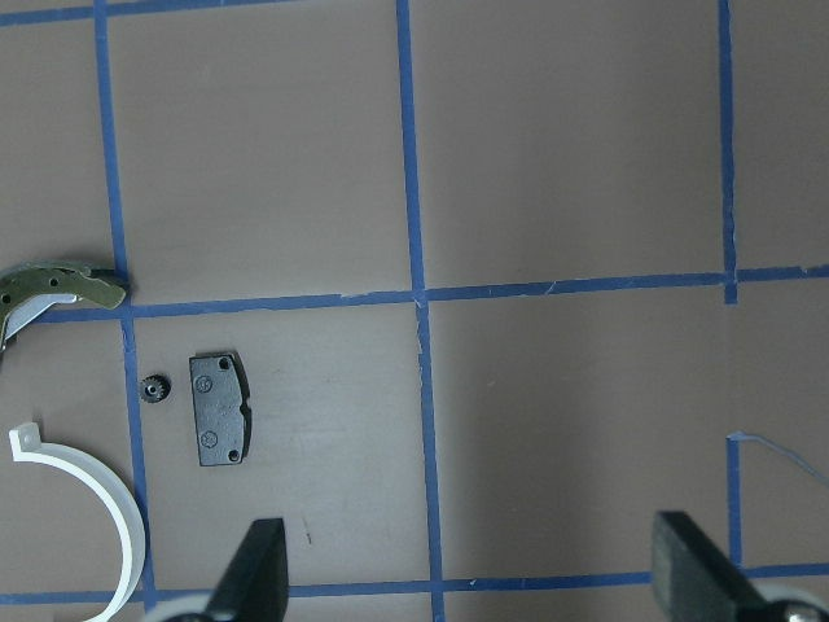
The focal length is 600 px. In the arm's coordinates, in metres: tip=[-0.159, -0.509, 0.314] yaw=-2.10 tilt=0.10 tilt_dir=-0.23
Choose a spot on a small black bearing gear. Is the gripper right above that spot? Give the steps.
Small black bearing gear: at (153, 389)
Spot straight below the gripper: (449, 377)
Error right in the picture ≈ -0.238 m
Error up in the picture ≈ -0.005 m
Picture right, in the arm's axes = (cos(yaw), sin(yaw)) = (cos(-2.10), sin(-2.10)) = (-0.505, -0.863)
Picture up, in the arm's axes = (-sin(yaw), cos(yaw)) = (0.863, -0.505)
Move = error right * picture right + error up * picture up = -0.238 * (-0.505, -0.863) + (-0.005) * (0.863, -0.505) = (0.116, 0.208) m
Goal = tip + move = (-0.159, -0.509) + (0.116, 0.208) = (-0.043, -0.301) m
Distance to move = sqrt(0.116^2 + 0.208^2) = 0.238 m
Lined up (within 0.02 m)? 0.238 >= 0.02, so no
